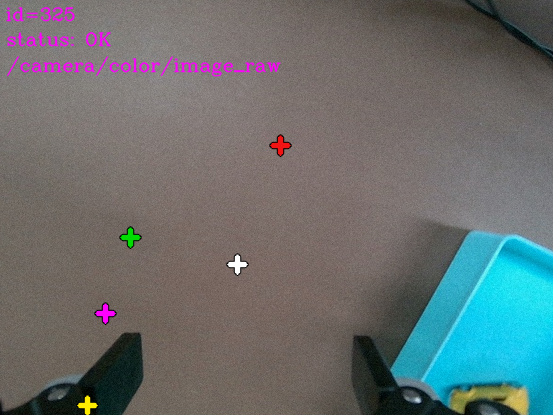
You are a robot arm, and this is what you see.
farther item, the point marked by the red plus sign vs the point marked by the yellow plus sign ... point marked by the red plus sign
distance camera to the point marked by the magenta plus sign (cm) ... 55.1
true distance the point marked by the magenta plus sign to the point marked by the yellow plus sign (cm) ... 50.4
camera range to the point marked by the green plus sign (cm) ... 53.5
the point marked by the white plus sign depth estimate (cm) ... 52.8
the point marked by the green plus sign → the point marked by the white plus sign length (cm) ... 16.6
